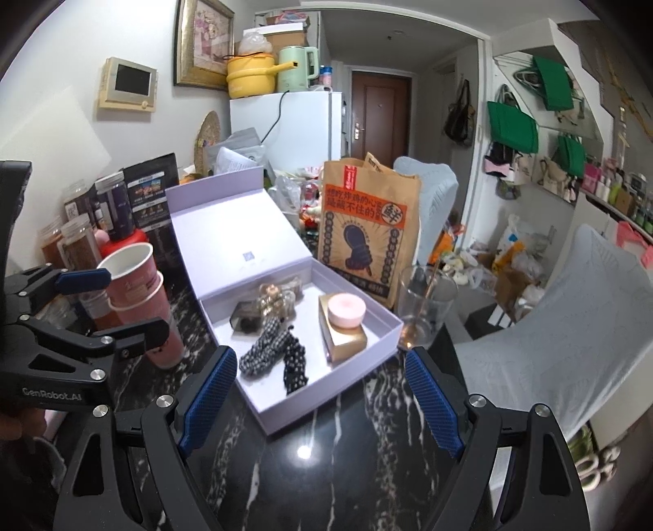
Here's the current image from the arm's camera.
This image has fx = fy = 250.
* **the spot at (518, 259) observed depth (cm):** 144
* **the spot at (353, 219) range from camera (cm):** 39
* **farther from viewpoint the spot at (261, 438) vs the spot at (450, 272):** spot at (450, 272)
* **camera proximity the spot at (245, 350) vs the spot at (303, 75):** spot at (245, 350)
* **the spot at (443, 134) camera depth (cm):** 216
